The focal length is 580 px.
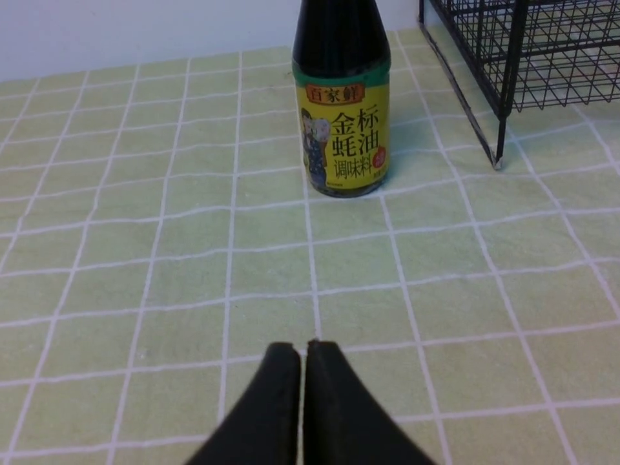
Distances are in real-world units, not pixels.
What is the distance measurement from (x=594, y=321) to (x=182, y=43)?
423 millimetres

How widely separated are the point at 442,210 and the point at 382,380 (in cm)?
12.5

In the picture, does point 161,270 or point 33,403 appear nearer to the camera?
point 33,403

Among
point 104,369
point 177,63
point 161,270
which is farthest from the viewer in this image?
point 177,63

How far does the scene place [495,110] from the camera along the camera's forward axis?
36.2 centimetres

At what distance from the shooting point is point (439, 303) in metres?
0.30

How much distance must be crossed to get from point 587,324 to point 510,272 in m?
0.04

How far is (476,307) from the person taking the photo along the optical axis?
29.8cm

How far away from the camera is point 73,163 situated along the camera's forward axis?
43.2 centimetres

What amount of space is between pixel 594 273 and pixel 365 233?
0.399 feet

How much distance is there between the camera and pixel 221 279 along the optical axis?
1.078 ft

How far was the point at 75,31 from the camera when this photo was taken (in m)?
0.53

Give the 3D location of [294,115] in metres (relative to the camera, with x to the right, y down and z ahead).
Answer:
(-0.012, -0.091, 0.455)

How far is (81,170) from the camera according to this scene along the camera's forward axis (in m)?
0.42

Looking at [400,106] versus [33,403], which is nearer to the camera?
[33,403]

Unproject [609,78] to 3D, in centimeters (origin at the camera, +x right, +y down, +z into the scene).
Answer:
(22.1, -11.4, 44.2)

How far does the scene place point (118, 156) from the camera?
0.43 m

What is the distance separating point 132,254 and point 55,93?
249mm

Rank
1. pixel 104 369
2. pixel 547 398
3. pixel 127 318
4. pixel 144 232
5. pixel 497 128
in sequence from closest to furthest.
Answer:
pixel 547 398 → pixel 104 369 → pixel 127 318 → pixel 144 232 → pixel 497 128

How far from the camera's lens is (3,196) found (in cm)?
40.9

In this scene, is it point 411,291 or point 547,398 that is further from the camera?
point 411,291

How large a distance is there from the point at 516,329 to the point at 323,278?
0.10 m

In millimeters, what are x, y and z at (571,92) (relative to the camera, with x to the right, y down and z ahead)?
(191, -103, 438)
